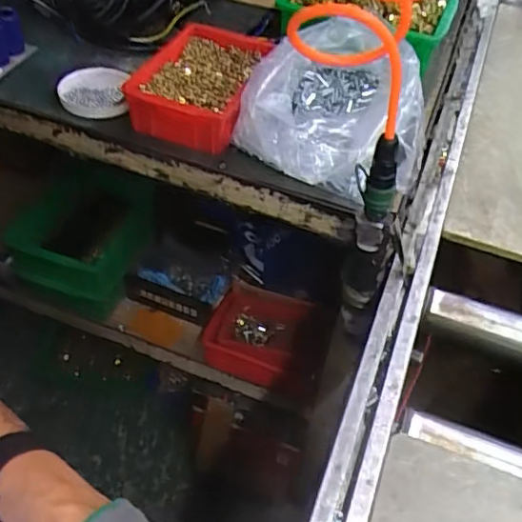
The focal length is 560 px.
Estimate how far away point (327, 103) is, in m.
0.61
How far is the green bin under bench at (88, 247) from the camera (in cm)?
98.5
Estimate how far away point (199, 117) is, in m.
0.68
